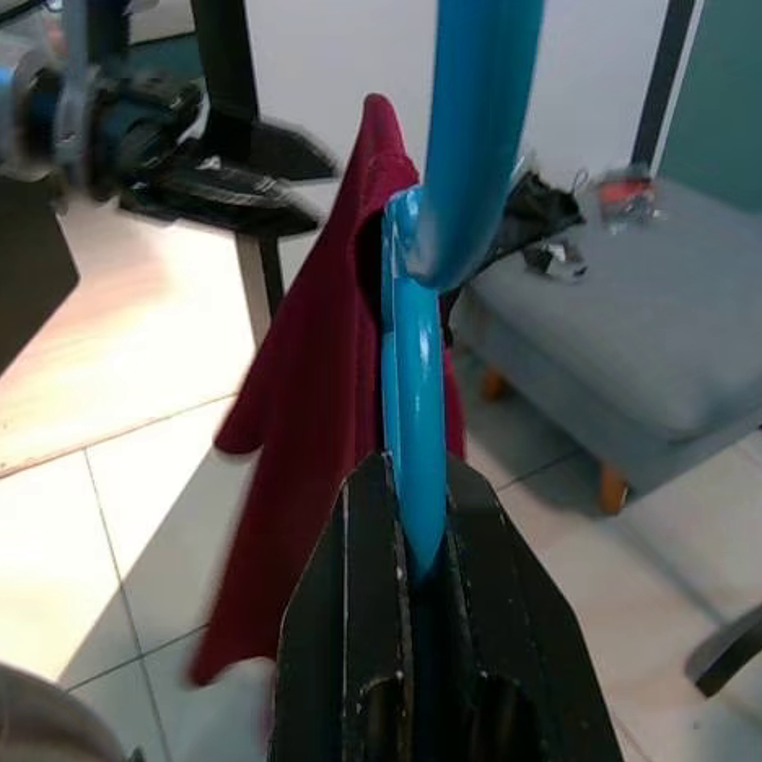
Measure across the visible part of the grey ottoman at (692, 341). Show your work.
Physical span ≈ 48.6 cm
Opposite edges: (583, 199), (757, 427)
Span in pixels = √((757 - 583)² + (427 - 199)²) = 287 px
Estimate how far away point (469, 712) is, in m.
0.064
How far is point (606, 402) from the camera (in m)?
0.930
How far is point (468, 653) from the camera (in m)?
0.065
